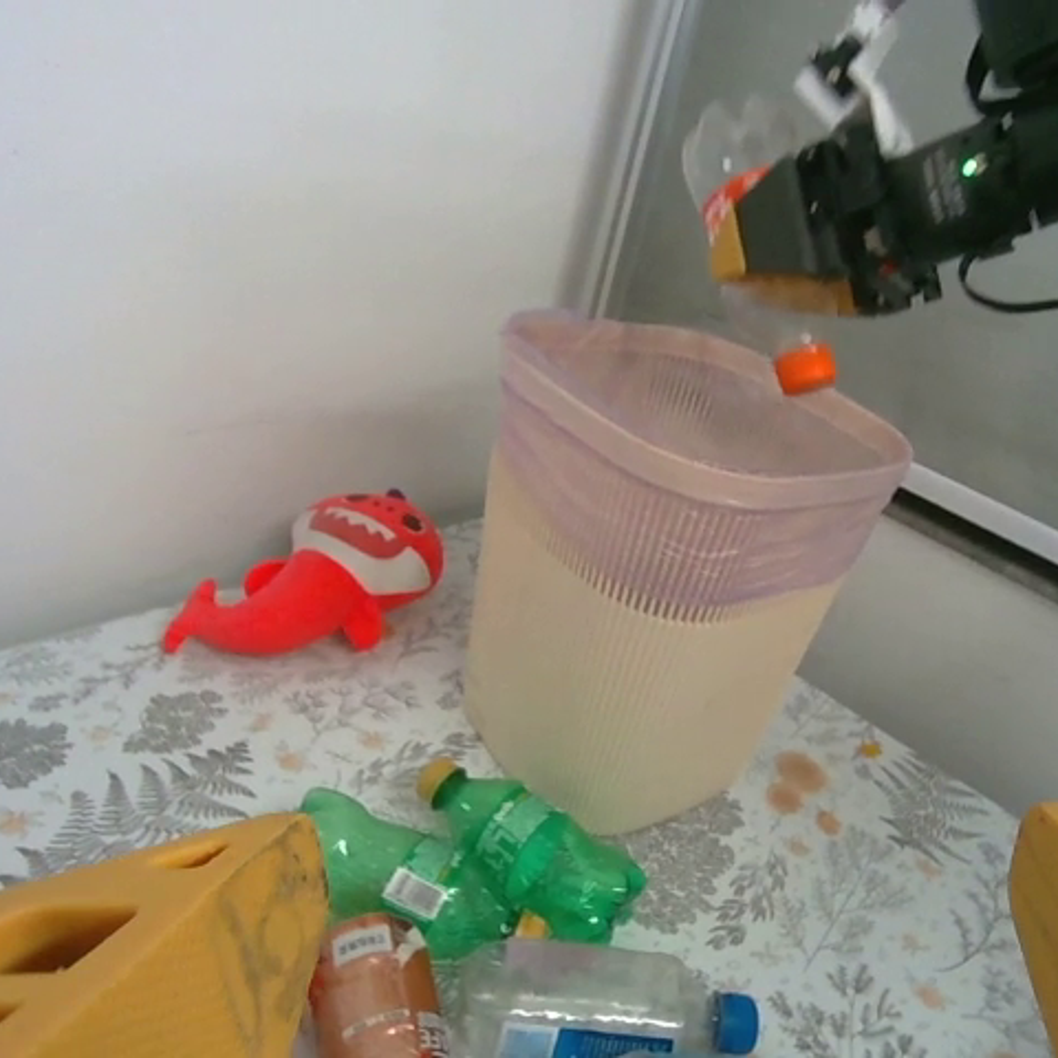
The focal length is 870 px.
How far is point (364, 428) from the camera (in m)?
0.85
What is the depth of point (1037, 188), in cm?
38.7
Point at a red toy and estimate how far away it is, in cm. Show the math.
Pixel: (366, 552)
Endpoints: (236, 651), (427, 517)
Span in the image = sqrt((427 - 236)^2 + (651 - 517)^2) = 233 px
Actual span: about 18.4 cm
Distance from the camera = focal length * actual span / span in the image = 870 * 18.4 / 233 = 68.7 cm
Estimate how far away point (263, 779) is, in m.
0.58
